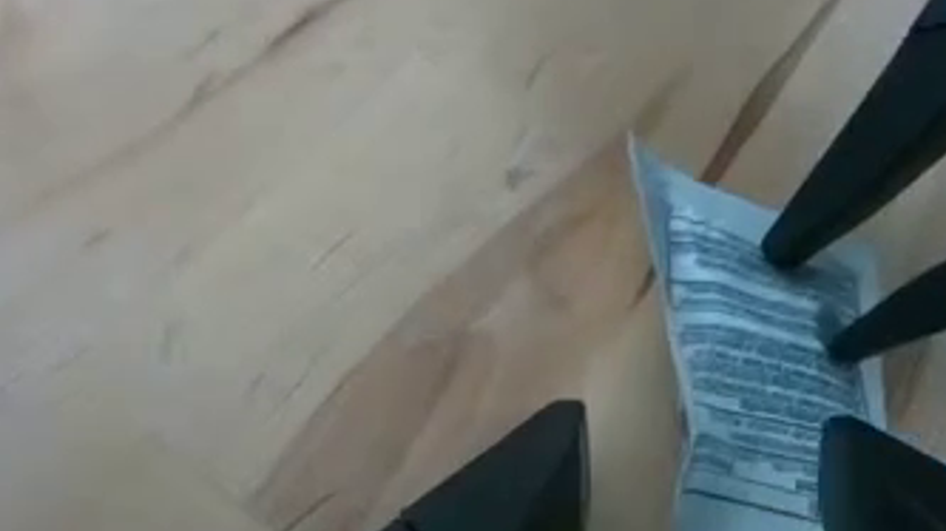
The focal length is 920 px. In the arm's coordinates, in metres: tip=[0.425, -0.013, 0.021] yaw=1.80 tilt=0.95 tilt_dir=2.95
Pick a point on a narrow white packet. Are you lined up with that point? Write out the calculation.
Narrow white packet: at (751, 313)
Where the gripper would land if lowered straight down: (664, 468)
Offset right in the picture: about 0.014 m
Offset up in the picture: about 0.024 m
Picture right, in the arm's axes = (cos(yaw), sin(yaw)) = (cos(1.80), sin(1.80)) = (-0.227, 0.974)
Picture up, in the arm's axes = (-sin(yaw), cos(yaw)) = (-0.974, -0.227)
Move = offset right * picture right + offset up * picture up = 0.014 * (-0.227, 0.974) + 0.024 * (-0.974, -0.227) = (-0.027, 0.008) m
Goal = tip + move = (0.425, -0.013) + (-0.027, 0.008) = (0.398, -0.005) m
Length of the move = sqrt((-0.027)^2 + 0.008^2) = 0.028 m
Lined up (within 0.02 m)? 0.028 >= 0.02, so no
